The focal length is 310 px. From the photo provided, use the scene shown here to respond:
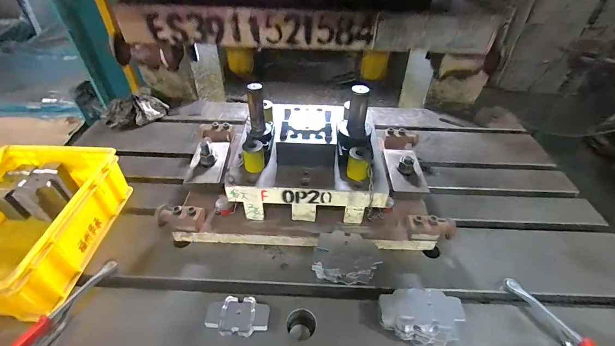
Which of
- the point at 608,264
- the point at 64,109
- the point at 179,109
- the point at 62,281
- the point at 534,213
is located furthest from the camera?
the point at 64,109

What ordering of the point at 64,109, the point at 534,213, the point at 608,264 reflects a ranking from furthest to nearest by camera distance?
the point at 64,109, the point at 534,213, the point at 608,264

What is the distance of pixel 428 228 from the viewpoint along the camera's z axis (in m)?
0.62

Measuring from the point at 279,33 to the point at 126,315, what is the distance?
0.56 meters

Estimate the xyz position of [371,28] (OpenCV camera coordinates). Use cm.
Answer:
(8.5, -19.3, 40.6)

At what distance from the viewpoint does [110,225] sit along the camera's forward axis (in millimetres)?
682

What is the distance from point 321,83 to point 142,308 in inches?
70.98

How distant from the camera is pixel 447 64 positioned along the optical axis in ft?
1.43

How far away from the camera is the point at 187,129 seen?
0.93 metres

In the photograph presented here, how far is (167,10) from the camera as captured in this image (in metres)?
0.41

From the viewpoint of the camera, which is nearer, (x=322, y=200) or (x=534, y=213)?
(x=322, y=200)

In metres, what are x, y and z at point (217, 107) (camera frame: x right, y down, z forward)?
(-0.318, -0.232, 1.076)

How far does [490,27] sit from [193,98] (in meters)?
0.98

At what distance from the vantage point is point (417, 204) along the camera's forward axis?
70.1cm

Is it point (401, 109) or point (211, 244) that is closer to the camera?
point (211, 244)

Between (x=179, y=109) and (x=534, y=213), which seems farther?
(x=179, y=109)

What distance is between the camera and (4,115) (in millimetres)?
2100

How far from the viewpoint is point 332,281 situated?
0.57 meters

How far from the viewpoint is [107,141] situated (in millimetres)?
925

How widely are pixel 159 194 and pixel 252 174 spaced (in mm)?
311

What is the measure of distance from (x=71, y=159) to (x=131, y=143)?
0.20 meters

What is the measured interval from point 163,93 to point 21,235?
591mm

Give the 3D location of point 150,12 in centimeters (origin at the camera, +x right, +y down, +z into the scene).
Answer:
(-20.5, -21.0, 40.0)
